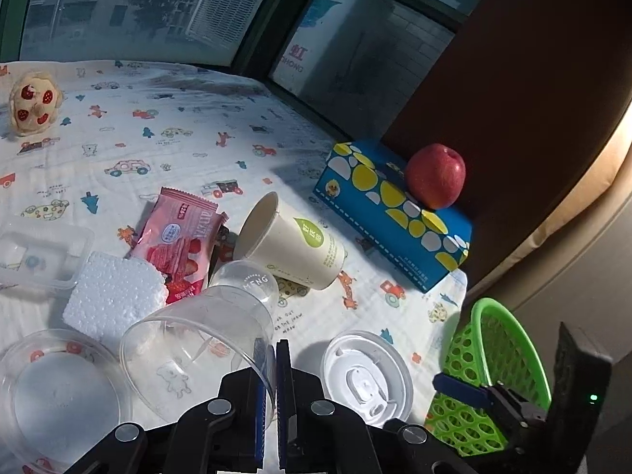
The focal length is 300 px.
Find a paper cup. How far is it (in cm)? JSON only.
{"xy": [282, 241], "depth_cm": 22.9}
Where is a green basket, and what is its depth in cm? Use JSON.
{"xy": [493, 349], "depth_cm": 39.5}
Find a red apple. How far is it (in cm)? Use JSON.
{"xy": [434, 174], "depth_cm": 30.3}
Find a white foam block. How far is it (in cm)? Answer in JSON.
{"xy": [116, 291], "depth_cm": 17.4}
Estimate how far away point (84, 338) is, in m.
0.171
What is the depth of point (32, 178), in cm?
22.4
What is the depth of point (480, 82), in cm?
31.1
